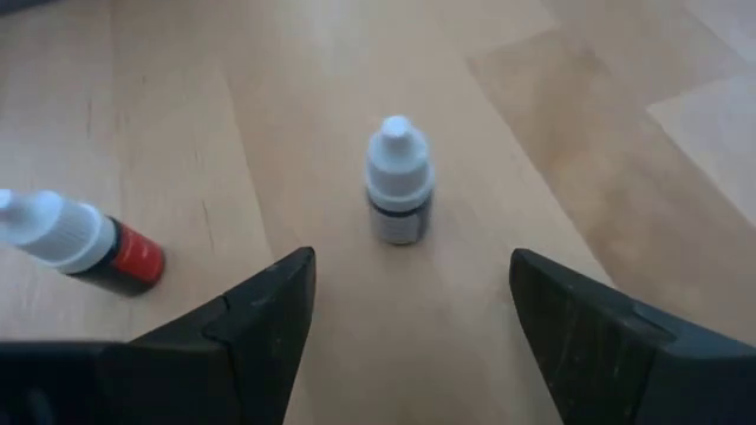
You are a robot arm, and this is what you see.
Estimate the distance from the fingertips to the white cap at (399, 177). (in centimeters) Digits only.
3.3
